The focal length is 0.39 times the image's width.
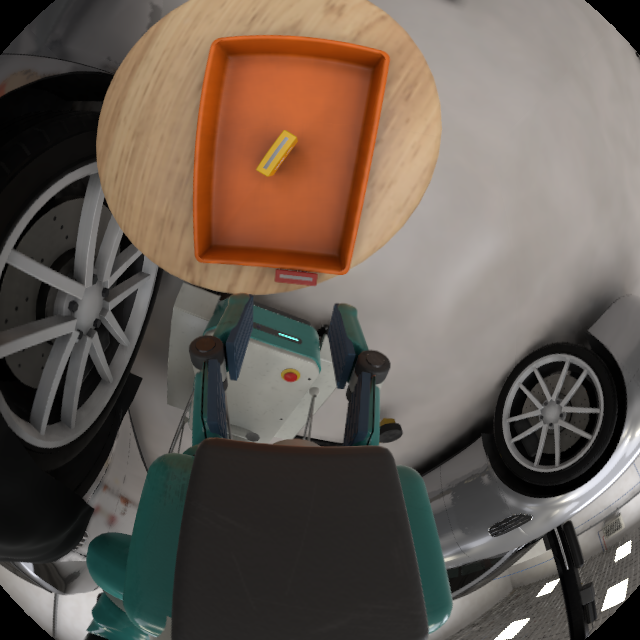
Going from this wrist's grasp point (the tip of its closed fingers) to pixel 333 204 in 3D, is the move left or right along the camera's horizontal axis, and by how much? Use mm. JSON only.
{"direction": "right", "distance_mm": 25}

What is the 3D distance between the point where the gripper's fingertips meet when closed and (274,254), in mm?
71

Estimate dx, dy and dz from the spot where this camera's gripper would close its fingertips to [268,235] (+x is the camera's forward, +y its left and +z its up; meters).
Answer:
(0.042, 0.023, 0.069)

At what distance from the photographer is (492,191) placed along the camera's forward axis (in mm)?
546

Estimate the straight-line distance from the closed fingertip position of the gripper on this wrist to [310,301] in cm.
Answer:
60.4

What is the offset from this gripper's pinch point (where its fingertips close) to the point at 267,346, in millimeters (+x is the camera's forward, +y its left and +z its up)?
(414, 102, -54)

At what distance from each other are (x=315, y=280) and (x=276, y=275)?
0.027 meters

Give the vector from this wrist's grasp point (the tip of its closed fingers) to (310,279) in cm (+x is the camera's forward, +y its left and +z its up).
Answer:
(3.3, -0.9, 3.3)

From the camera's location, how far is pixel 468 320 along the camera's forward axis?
31.97 inches

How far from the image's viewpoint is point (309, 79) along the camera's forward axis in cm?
11.2

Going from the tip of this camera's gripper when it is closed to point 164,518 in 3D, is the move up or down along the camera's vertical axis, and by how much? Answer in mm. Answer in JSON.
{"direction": "down", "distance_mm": 35}

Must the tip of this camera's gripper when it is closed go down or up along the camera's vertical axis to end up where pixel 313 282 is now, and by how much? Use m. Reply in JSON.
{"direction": "up", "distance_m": 0.031}

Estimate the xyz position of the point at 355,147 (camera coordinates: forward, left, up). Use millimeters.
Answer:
(143, -24, 119)

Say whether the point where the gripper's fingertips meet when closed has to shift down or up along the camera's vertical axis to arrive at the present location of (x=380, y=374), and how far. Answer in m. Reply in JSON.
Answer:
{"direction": "down", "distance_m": 0.017}

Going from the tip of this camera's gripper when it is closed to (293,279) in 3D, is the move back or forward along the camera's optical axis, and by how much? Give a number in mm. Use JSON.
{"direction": "forward", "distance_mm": 33}

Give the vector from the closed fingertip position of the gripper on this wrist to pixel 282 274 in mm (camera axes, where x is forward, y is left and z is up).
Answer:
(31, 10, 36)

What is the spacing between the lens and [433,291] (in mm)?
736

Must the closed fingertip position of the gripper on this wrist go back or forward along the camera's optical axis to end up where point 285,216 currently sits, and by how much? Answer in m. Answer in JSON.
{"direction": "forward", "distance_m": 0.035}
